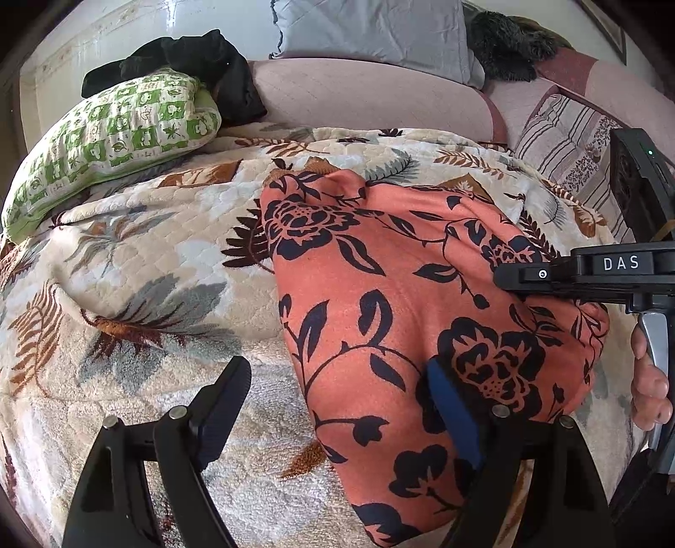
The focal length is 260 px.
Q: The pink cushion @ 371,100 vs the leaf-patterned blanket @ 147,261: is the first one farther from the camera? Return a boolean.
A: True
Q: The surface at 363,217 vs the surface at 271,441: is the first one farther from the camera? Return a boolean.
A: True
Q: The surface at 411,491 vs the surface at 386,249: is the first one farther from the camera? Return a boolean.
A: False
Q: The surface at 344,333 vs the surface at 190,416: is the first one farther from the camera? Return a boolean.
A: True
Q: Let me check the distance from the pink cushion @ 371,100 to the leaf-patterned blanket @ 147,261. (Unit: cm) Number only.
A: 53.0
